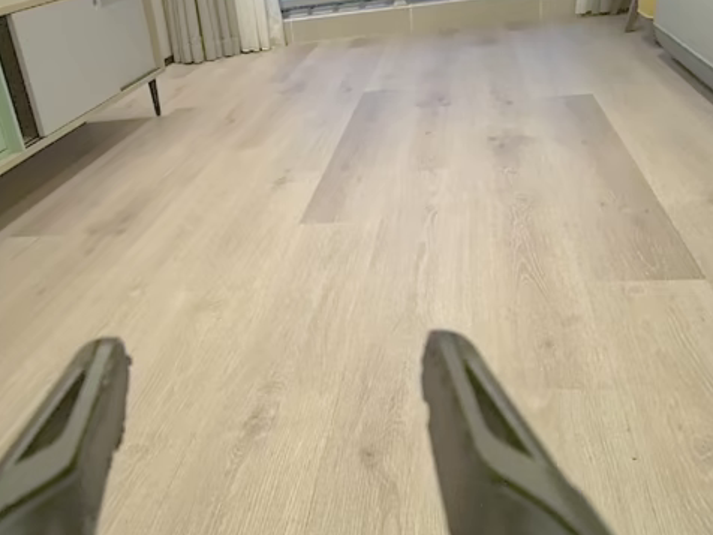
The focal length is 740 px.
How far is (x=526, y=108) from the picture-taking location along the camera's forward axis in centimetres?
233.0

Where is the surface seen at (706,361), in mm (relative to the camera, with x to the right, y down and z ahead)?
(477, 130, 1094)

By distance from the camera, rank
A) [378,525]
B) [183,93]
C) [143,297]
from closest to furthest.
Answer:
[378,525], [143,297], [183,93]

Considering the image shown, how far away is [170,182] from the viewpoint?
2024mm

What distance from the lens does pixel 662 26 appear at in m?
2.579

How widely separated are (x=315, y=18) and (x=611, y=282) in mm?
2854

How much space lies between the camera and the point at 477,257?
1457mm

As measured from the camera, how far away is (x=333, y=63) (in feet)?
10.851

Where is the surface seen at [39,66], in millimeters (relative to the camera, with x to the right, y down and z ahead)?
(-845, -535, 1892)

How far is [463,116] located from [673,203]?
0.864 m

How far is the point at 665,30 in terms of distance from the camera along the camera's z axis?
254.3cm

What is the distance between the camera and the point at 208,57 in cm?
366.0

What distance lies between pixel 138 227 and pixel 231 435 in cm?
86.8

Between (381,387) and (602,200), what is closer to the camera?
(381,387)

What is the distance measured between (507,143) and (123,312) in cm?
116.0

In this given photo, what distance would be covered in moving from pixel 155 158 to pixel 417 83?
1.067 m

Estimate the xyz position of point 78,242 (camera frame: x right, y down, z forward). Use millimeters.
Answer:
(-655, -57, 1699)

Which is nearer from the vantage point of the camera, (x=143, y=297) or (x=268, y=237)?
(x=143, y=297)

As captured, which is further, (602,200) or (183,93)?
(183,93)

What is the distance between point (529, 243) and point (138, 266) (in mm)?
799

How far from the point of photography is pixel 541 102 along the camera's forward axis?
2.340 m

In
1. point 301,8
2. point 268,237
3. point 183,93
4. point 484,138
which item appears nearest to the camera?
point 268,237

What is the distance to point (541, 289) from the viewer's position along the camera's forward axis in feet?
4.307
